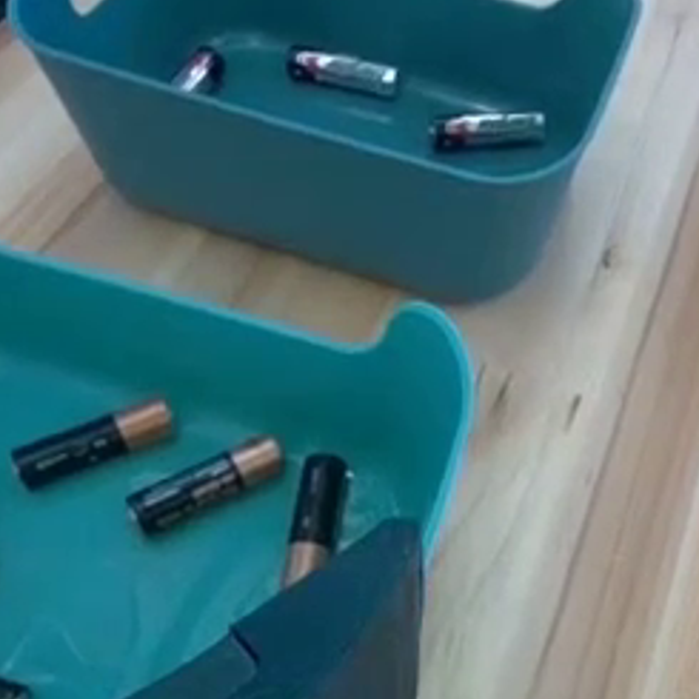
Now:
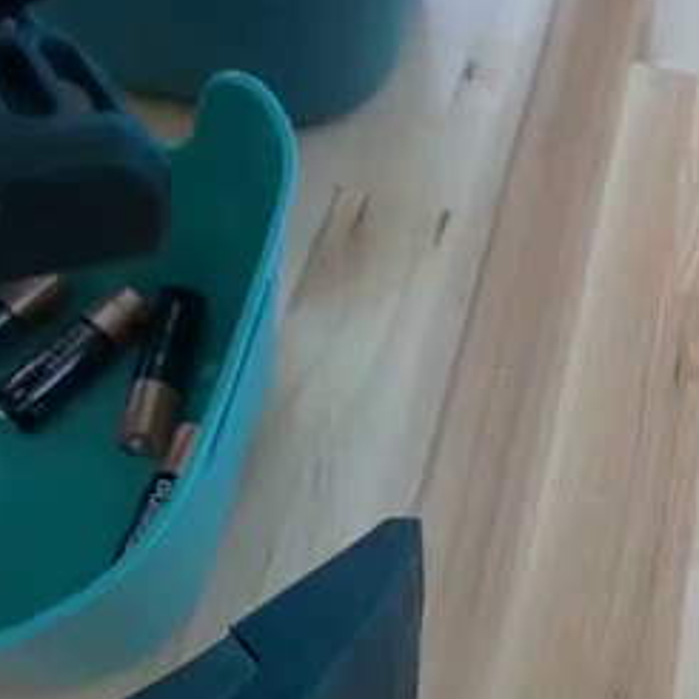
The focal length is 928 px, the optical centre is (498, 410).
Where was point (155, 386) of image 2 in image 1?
[311, 547]
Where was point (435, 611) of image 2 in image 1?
out of view
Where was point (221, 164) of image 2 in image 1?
[400, 371]
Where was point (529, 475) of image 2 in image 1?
[637, 658]
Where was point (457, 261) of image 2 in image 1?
[586, 445]
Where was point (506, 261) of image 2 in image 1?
[629, 448]
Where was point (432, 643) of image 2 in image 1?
out of view
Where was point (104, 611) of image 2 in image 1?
out of view
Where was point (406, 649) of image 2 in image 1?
on the gripper
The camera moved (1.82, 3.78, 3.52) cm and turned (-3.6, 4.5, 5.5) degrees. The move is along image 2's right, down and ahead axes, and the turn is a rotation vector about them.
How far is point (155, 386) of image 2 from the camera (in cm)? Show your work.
Same point in image 1: (311, 547)
Lens distortion: small
Corrected for the turn = (311, 547) rotated by (3.6, -4.5, -5.5) degrees = (247, 511)
Parallax in y = 511 - 386 = 125 px
Pixels from centre = 511 - 410 = 101 px
Depth = (focal length * move down - pixels from centre * move ahead) / parallax = (928 * 3.78 - 101 * 3.52) / 125 = (3507.84 - 355.52) / 125 = 3152.32 / 125 = 25.2 cm
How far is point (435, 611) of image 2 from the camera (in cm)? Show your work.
Same point in image 1: out of view, so can't triangulate
Depth by eye ~ 23.9 cm
